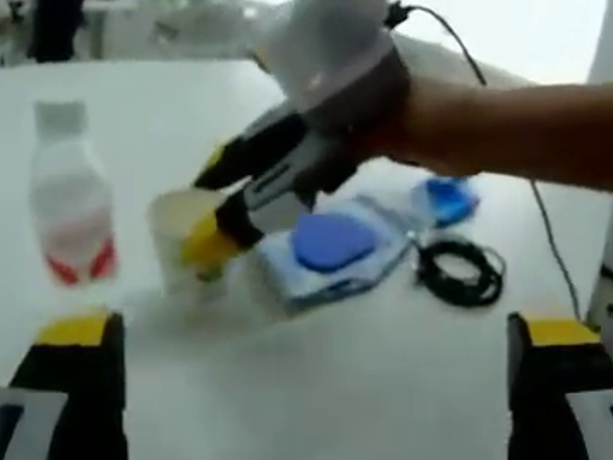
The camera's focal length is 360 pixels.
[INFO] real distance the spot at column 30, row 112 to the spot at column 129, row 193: 354 mm
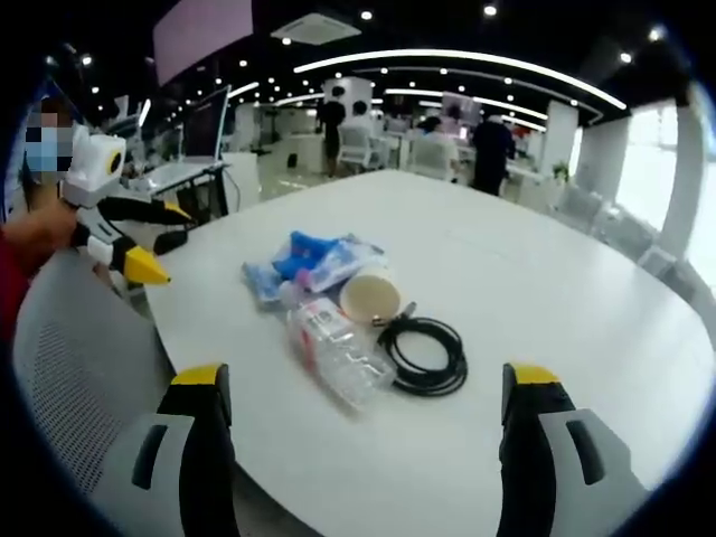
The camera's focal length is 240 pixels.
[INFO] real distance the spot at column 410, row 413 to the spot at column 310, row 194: 705 mm
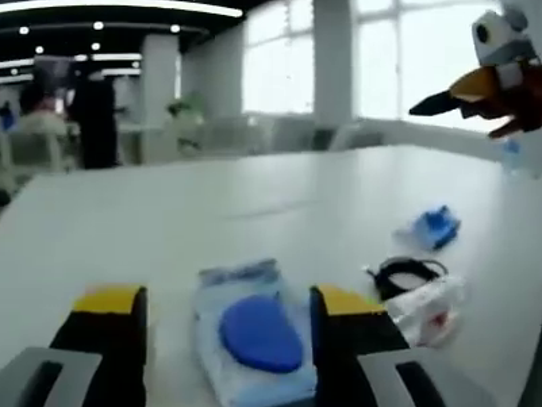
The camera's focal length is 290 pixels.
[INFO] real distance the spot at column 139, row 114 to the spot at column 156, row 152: 3322 mm
